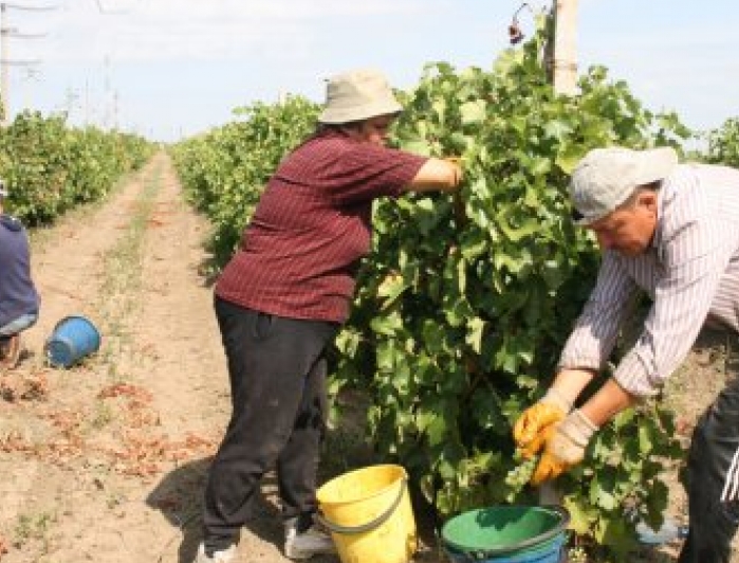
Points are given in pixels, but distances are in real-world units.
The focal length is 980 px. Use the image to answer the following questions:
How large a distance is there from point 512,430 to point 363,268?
1.29 meters

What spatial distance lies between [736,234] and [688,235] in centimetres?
22

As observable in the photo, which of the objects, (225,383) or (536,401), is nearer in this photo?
(536,401)

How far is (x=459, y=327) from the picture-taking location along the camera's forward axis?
4.44 meters

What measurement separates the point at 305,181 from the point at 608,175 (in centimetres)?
140

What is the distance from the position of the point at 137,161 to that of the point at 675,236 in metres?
58.2

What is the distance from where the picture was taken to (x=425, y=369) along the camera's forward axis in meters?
4.44

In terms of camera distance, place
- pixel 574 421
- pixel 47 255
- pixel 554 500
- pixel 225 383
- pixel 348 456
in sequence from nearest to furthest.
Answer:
pixel 574 421
pixel 554 500
pixel 348 456
pixel 225 383
pixel 47 255

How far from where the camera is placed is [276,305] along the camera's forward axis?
428 cm

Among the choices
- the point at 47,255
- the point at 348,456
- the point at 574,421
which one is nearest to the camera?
the point at 574,421

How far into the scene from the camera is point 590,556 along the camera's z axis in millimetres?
4256

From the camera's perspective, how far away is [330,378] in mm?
5186

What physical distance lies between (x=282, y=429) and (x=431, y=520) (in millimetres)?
1096

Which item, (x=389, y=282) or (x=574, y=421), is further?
(x=389, y=282)

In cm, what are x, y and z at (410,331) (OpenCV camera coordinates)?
(20, 24, 474)

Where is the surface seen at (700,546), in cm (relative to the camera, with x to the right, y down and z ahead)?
(122, 98, 358)

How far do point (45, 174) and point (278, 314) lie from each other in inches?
642

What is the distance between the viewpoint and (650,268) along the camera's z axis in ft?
11.6

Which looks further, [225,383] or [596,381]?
[225,383]

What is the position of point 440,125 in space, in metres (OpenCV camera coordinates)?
(0.34, -0.75, 4.70)

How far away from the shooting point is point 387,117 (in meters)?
4.28

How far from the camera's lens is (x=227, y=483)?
4356 millimetres

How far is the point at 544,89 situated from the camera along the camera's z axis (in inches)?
170
